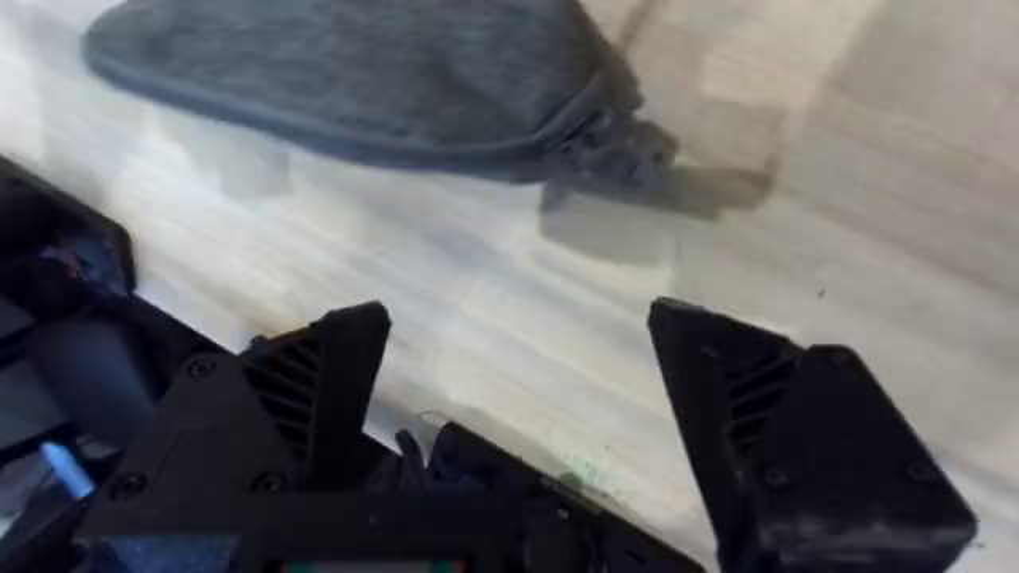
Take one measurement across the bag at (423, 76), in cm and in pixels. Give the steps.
Actual size ≈ 24.1 cm
Edges: (85, 35), (640, 103)
Apparent size = √((640 - 85)² + (103 - 35)²) = 559 px
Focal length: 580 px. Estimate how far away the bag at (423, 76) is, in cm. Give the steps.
Distance = focal length × actual size / apparent size = 580 × 24.1 / 559 = 25.0 cm
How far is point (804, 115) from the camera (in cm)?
22.9
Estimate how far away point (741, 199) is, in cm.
25.6
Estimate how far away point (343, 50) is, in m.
0.24
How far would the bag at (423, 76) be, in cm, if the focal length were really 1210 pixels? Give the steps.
Distance = focal length × actual size / apparent size = 1210 × 24.1 / 559 = 52.2 cm
